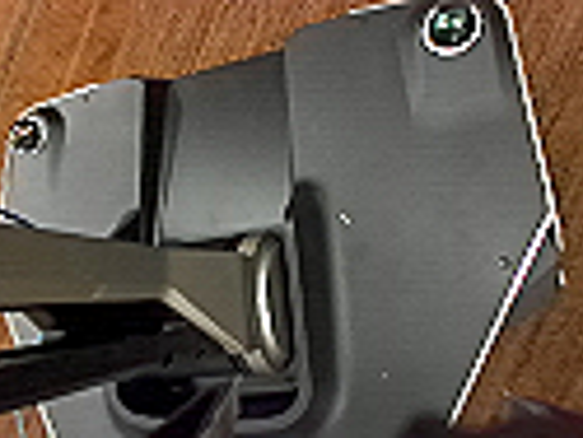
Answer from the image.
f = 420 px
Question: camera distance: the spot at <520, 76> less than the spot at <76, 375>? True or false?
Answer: false

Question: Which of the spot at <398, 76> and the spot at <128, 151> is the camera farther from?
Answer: spot at <128, 151>

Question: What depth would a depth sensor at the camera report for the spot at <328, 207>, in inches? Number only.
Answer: 16.0

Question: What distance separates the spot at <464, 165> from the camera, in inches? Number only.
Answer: 14.9

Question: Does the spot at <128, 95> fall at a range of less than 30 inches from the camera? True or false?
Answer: true

